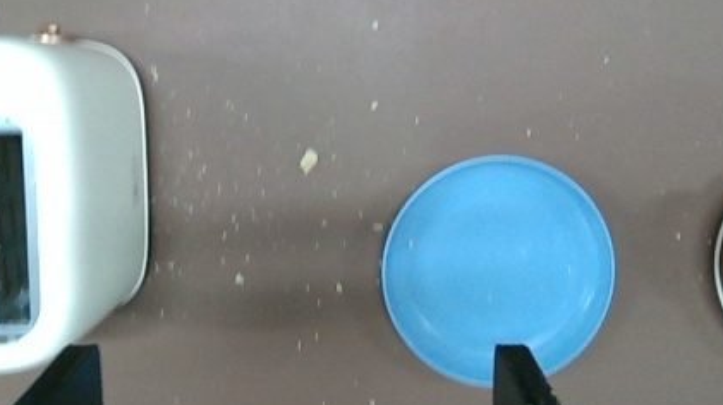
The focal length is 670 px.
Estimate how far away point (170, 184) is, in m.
0.588
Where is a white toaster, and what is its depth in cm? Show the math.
Position in the image: (14, 211)
Opposite edges: (5, 39), (21, 368)
Size in pixels = √((21 − 5)² + (368 − 39)²) = 329 px
Actual size ≈ 21.4 cm
Distance from the camera = focal length × actual size ÷ size in pixels = 670 × 21.4 ÷ 329 = 43.6 cm
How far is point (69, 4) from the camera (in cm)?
58.3
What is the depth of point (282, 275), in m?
0.591
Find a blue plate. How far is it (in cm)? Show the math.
Position in the image: (498, 254)
Opposite edges: (383, 289), (613, 249)
Size in pixels = √((613 − 383)² + (289 − 249)²) = 233 px
Actual size ≈ 19.9 cm
Distance from the camera = focal length × actual size ÷ size in pixels = 670 × 19.9 ÷ 233 = 57.2 cm
